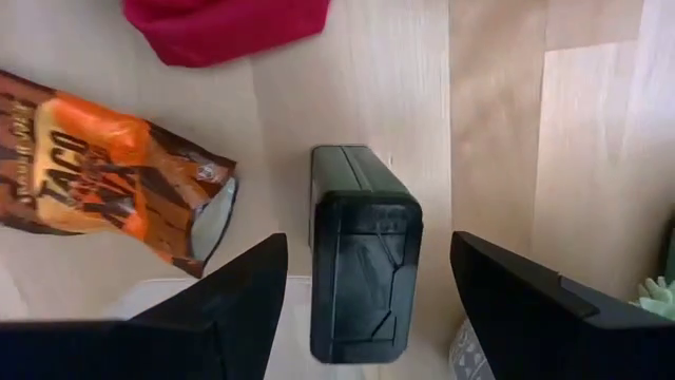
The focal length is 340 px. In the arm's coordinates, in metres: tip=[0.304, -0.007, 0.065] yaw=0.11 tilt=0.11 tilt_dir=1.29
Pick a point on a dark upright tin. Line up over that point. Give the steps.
Dark upright tin: at (359, 248)
Where the gripper would land: (368, 246)
Offset right in the image: about -0.005 m
Offset up in the image: about 0.005 m
Image right, in the arm's axes = (cos(yaw), sin(yaw)) = (cos(0.11), sin(0.11)) = (0.994, 0.110)
Image up, in the arm's axes = (-sin(yaw), cos(yaw)) = (-0.110, 0.994)
Move = offset right * image right + offset up * image up = -0.005 * (0.994, 0.110) + 0.005 * (-0.110, 0.994) = (-0.006, 0.004) m
Target = tip + move = (0.304, -0.007) + (-0.006, 0.004) = (0.298, -0.003) m
Distance to move = sqrt((-0.006)^2 + 0.004^2) = 0.007 m
Already lined up (within 0.02 m)? 0.007 < 0.02, so yes
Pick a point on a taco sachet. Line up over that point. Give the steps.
Taco sachet: at (100, 174)
Where the gripper would land: (368, 246)
Offset right in the image: about -0.113 m
Offset up in the image: about 0.014 m
Image right, in the arm's axes = (cos(yaw), sin(yaw)) = (cos(0.11), sin(0.11)) = (0.994, 0.110)
Image up, in the arm's axes = (-sin(yaw), cos(yaw)) = (-0.110, 0.994)
Move = offset right * image right + offset up * image up = -0.113 * (0.994, 0.110) + 0.014 * (-0.110, 0.994) = (-0.114, 0.001) m
Target = tip + move = (0.304, -0.007) + (-0.114, 0.001) = (0.190, -0.006) m
Distance to move = sqrt((-0.114)^2 + 0.001^2) = 0.114 m
Already lined up (within 0.02 m)? 0.114 >= 0.02, so no
